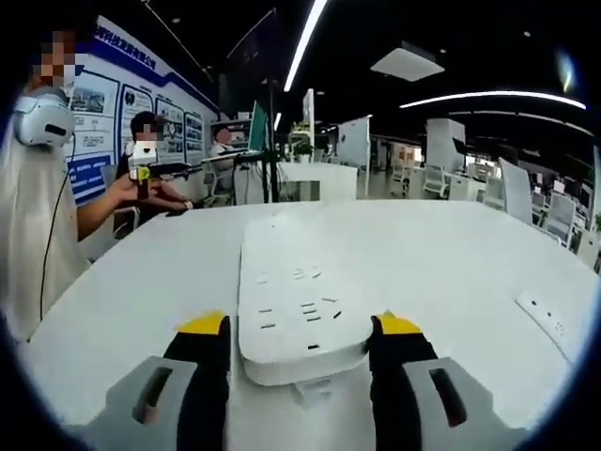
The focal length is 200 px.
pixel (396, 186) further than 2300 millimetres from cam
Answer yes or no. yes
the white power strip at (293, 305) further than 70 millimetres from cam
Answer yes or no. yes
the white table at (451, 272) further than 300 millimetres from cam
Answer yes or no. no
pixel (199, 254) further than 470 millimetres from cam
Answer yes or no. no
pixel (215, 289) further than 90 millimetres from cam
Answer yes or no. yes
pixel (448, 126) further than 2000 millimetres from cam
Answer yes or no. yes
